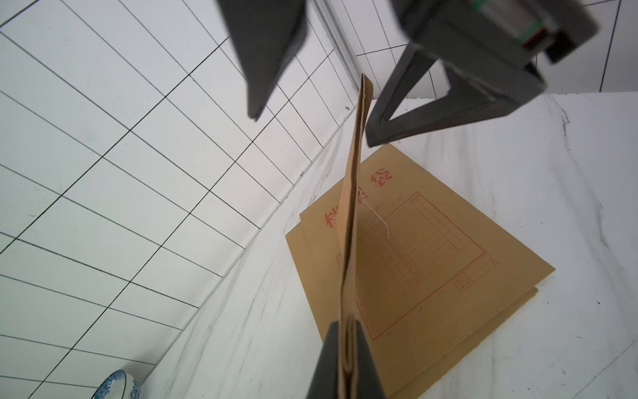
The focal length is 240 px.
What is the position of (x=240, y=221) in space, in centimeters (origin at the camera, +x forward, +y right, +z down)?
(56.8, -17.9, 4.8)

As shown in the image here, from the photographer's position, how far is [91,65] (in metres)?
0.374

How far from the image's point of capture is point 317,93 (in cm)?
59.6

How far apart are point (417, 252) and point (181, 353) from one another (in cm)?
46.0

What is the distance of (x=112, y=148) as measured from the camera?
1.350ft

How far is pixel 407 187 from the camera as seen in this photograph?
37.9cm

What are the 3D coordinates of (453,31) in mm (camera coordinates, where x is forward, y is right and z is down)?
(64, 39, -45)

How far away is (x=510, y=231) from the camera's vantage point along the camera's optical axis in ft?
0.868

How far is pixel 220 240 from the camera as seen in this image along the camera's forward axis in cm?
55.1

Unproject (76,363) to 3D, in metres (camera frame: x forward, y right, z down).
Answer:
(0.464, -0.434, 0.276)

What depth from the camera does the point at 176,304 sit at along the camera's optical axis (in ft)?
1.750

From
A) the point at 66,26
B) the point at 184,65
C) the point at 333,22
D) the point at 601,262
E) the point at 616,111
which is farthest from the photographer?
the point at 333,22

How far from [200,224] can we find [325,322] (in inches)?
13.31

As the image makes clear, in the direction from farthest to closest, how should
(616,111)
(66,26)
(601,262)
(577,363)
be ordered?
1. (66,26)
2. (616,111)
3. (601,262)
4. (577,363)

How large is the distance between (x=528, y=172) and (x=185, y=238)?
59.7cm

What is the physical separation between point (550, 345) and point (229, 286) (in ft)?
1.600

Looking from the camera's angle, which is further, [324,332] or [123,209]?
[123,209]

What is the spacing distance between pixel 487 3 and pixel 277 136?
534 millimetres

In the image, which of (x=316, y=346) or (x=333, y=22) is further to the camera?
(x=333, y=22)

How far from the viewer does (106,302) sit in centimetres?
46.4

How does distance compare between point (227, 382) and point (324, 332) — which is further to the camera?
point (227, 382)

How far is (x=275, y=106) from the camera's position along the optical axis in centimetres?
54.5

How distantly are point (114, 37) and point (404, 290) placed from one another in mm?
540
